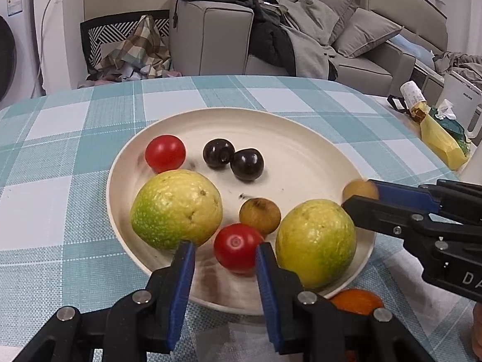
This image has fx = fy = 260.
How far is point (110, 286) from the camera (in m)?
0.132
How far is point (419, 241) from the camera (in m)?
0.095
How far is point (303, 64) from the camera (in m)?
0.894
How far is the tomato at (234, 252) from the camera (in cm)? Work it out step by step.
Physical size ≈ 2.6 cm
Edges: (228, 270), (244, 224)
Size in pixels = √((244 − 228)² + (270 − 224)²) = 49 px
Distance from the camera = focal length × physical size ÷ size in pixels = 260 × 2.6 ÷ 49 = 13.8 cm
